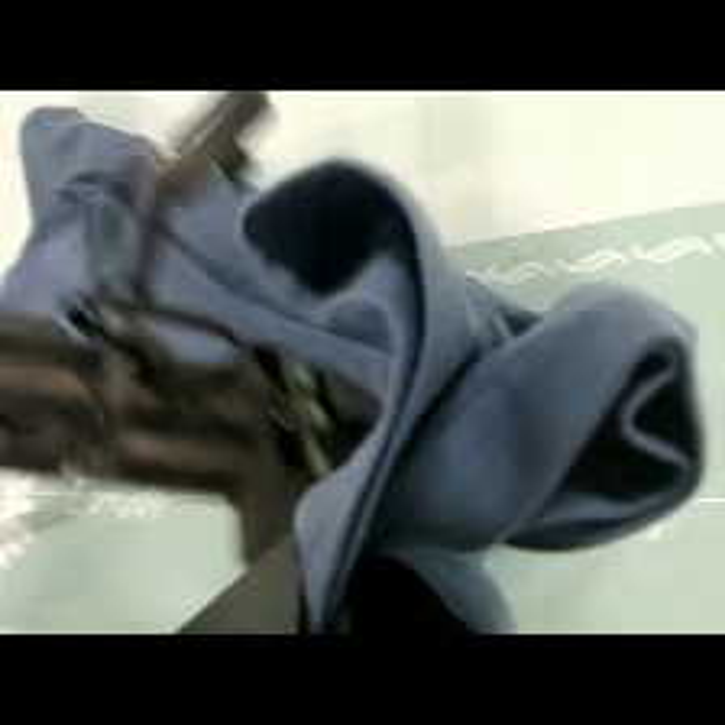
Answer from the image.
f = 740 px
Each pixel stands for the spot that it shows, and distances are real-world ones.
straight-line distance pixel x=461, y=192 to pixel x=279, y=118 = 5.1 inches
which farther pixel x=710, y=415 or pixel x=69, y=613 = Pixel x=69, y=613
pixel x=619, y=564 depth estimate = 14.2 inches
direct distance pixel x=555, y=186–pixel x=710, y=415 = 5.2 inches
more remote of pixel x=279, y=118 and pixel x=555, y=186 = Pixel x=279, y=118
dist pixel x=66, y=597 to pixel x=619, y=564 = 15.4 inches
